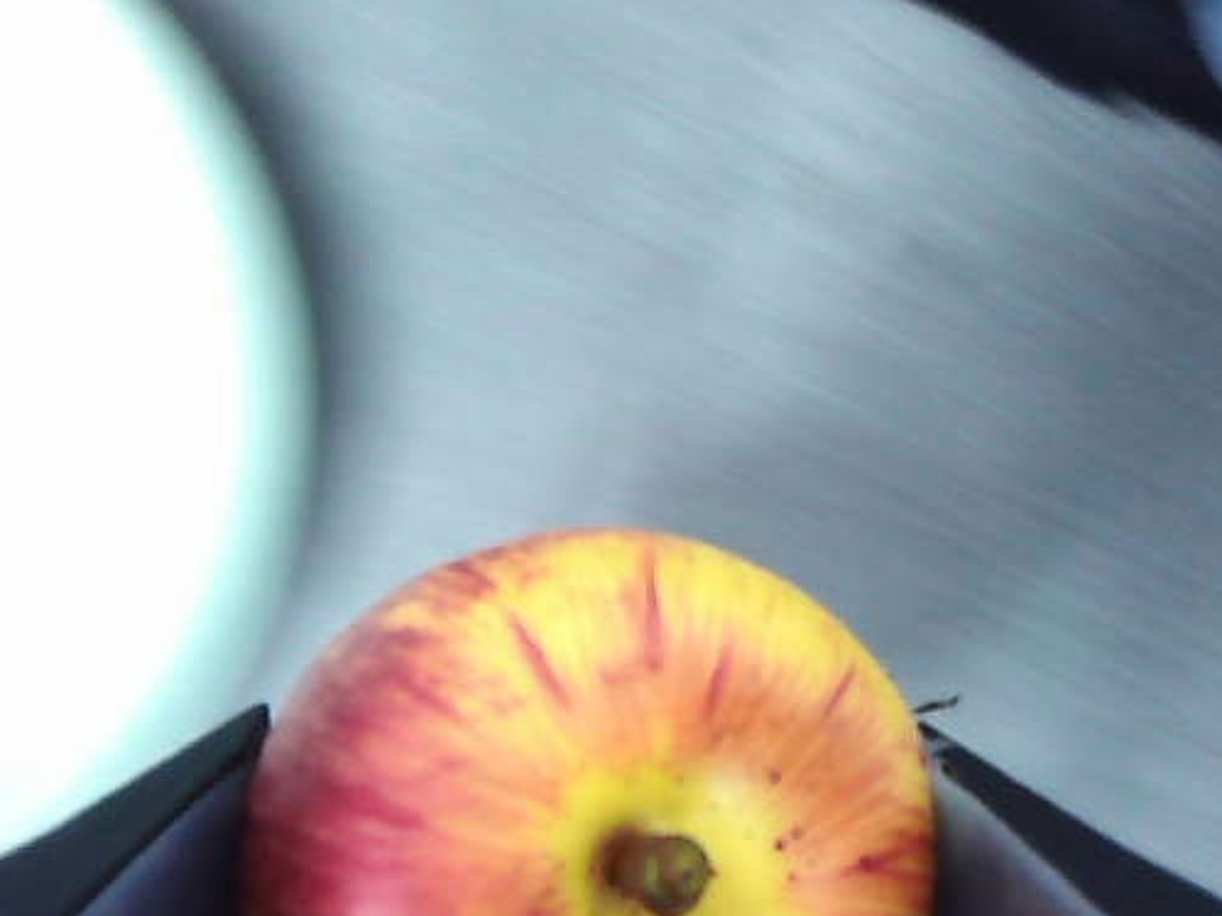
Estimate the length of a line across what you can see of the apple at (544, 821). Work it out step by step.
Real size ≈ 6.5 cm
Opposite edges: (248, 821), (931, 821)
Size in pixels = 931 - 248 = 683 px
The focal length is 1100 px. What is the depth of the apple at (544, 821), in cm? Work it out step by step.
Distance from the camera = focal length · real size / size in pixels = 1100 · 6.5 / 683 = 10.5 cm
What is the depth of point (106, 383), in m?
0.209
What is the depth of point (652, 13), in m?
0.213
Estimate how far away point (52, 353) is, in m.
0.211
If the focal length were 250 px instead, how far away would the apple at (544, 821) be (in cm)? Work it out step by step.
Distance from the camera = focal length · real size / size in pixels = 250 · 6.5 / 683 = 2.4 cm
